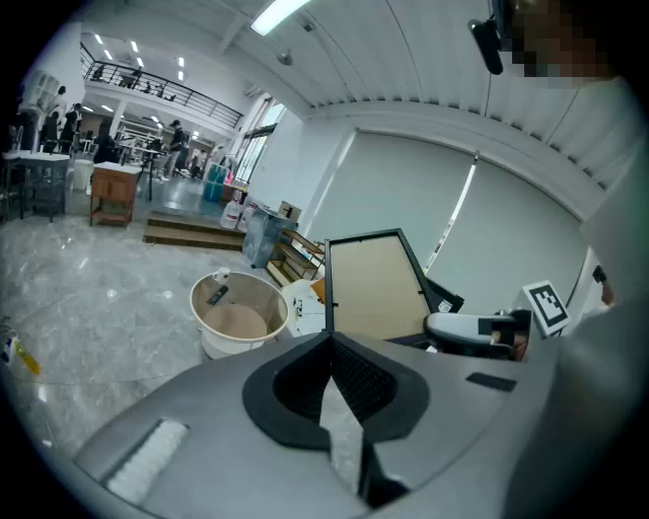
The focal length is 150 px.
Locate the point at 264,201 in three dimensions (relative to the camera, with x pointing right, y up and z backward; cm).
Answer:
(-133.9, 119.2, -299.8)

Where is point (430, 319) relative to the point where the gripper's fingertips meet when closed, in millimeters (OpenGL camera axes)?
(113, -20, -43)

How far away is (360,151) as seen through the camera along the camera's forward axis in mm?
2010

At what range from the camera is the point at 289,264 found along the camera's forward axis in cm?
237.0

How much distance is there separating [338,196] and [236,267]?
1.77m

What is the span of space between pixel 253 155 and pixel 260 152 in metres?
0.52

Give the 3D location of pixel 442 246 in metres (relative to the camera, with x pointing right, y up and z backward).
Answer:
(1.203, 0.111, -1.385)

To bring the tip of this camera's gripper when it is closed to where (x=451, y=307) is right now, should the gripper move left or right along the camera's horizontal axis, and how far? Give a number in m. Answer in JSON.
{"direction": "right", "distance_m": 0.691}

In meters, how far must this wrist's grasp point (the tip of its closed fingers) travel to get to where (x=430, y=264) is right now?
1.76

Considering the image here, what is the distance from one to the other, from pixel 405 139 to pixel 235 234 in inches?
119.39

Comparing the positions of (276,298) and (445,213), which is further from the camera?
(445,213)

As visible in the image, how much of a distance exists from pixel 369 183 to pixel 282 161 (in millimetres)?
1965

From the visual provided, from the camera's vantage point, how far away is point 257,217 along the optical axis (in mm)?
2077

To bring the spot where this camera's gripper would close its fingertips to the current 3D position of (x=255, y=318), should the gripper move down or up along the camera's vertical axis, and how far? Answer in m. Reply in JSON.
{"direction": "down", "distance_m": 0.423}

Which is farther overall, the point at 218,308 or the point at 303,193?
the point at 303,193

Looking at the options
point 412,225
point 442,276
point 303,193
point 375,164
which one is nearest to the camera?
point 442,276

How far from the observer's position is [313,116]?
2.27 meters

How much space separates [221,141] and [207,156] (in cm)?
100.5

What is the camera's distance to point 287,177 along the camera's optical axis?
2615mm

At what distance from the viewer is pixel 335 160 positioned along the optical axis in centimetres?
212.8

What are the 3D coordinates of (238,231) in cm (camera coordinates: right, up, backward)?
(-159.4, 46.5, -251.1)

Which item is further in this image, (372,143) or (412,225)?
(372,143)

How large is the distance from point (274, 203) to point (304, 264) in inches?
63.10

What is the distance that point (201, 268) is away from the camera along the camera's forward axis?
1.49 meters

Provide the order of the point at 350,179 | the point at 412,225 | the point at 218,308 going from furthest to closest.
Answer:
the point at 350,179
the point at 412,225
the point at 218,308

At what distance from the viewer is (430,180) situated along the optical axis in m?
1.48

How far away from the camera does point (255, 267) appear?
209.9 cm
